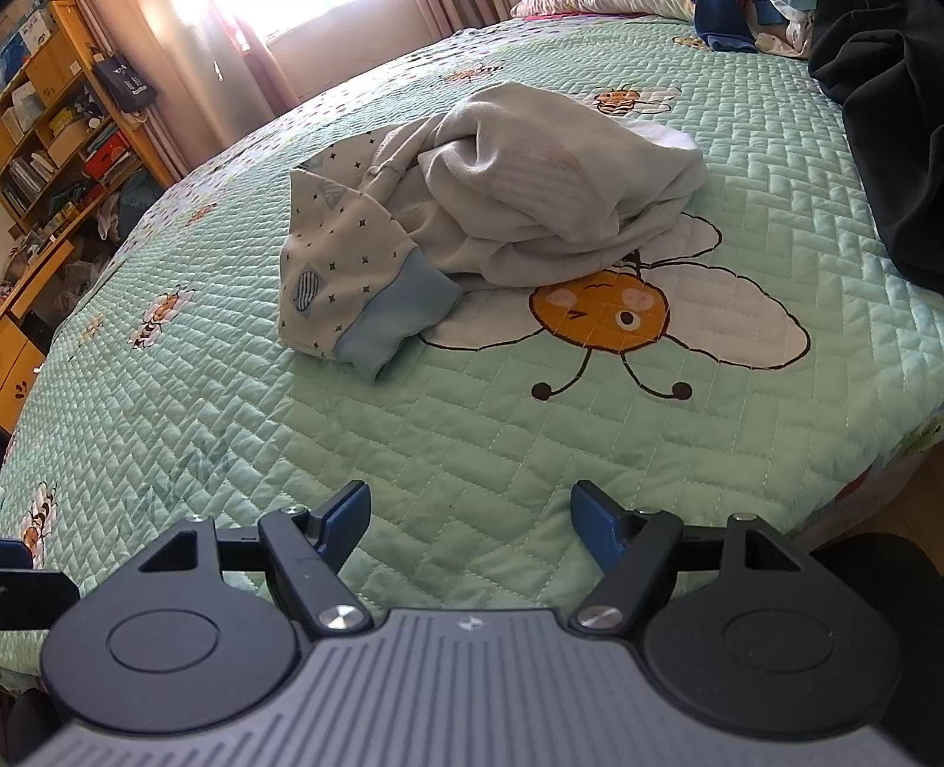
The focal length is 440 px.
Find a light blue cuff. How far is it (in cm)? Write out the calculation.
Location: (390, 322)
Opposite edges: (356, 372), (439, 271)
Apparent size = √((439 − 356)² + (372 − 271)²) = 131 px
Real size ≈ 6.7 cm
Depth = focal length × real size ÷ apparent size = 440 × 6.7 ÷ 131 = 22.5 cm
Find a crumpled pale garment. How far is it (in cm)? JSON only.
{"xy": [531, 195], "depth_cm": 17.7}
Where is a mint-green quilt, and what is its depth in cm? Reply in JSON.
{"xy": [461, 425], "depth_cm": 18.9}
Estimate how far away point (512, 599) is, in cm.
13.6
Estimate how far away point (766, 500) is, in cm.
12.3
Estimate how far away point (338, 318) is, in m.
0.22
